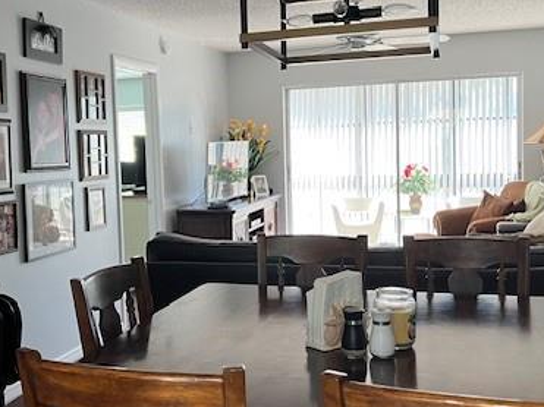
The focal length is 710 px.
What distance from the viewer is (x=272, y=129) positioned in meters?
7.82

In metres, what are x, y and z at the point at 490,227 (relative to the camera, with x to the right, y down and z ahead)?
(1.80, 0.20, 6.10)

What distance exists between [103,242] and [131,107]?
2.24 m

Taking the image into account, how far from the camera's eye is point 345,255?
9.20ft

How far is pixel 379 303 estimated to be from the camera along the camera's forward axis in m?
1.92

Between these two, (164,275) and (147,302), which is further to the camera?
(164,275)

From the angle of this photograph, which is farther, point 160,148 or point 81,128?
point 160,148

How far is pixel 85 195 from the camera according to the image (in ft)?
15.3

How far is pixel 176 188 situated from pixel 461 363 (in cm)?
464

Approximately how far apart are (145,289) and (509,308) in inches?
47.9

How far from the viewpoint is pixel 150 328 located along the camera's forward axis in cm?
219

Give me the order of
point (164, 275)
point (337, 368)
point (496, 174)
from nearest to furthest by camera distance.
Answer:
1. point (337, 368)
2. point (164, 275)
3. point (496, 174)

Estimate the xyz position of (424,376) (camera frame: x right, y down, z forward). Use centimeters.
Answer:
(35, 41, 172)

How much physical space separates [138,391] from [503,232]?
4710 millimetres

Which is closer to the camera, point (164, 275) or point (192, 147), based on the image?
point (164, 275)

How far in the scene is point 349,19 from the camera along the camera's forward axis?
6.80 ft

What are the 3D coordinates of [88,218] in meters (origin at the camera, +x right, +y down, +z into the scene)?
(-1.23, 0.10, 4.69)

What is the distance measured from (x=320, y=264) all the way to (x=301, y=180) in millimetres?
5107

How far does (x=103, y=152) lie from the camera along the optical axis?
4905 millimetres

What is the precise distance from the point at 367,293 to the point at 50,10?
280cm

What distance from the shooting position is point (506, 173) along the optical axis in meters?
7.35

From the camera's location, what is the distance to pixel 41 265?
164 inches

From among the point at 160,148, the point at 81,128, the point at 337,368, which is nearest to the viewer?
the point at 337,368
